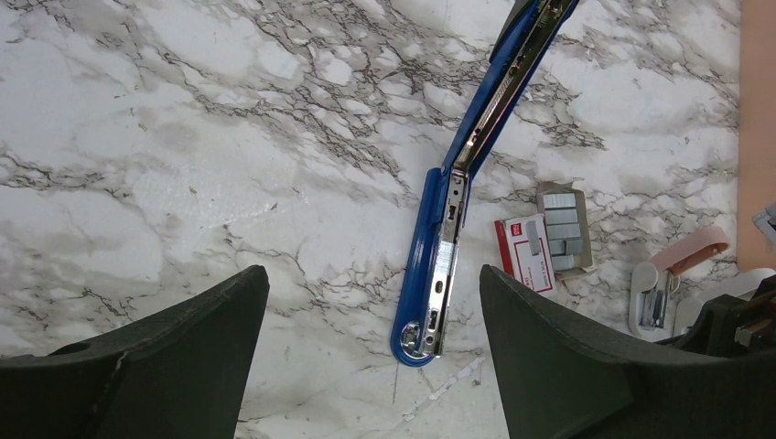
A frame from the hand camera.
Q: aligned with the blue stapler seen at (457, 176) within 2 inches?
A: no
Q: Compute the distance along the gripper's forward axis from the finger tips to the blue stapler seen at (457, 176). [inches] No need to be exact.
A: Around 5 inches forward.
